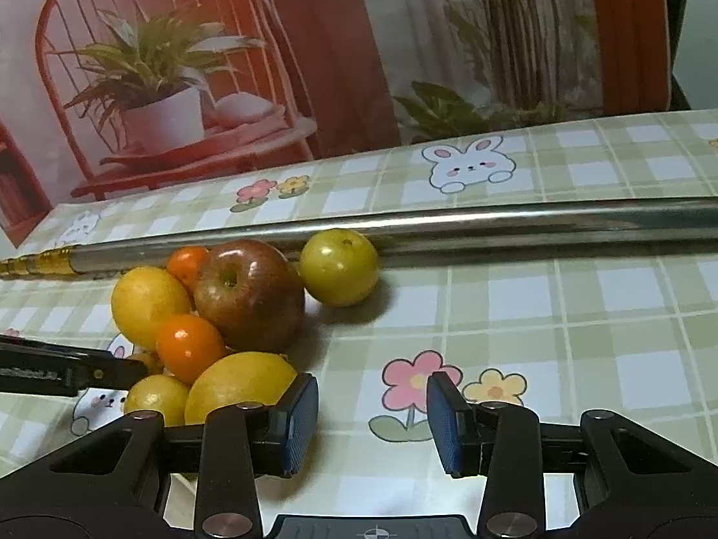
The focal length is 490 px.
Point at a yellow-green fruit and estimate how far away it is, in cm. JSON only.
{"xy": [340, 266], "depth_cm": 27.4}
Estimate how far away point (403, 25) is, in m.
0.546
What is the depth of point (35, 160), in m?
0.699
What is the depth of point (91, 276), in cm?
41.8
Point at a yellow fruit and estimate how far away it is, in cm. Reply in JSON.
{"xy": [241, 388], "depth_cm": 20.5}
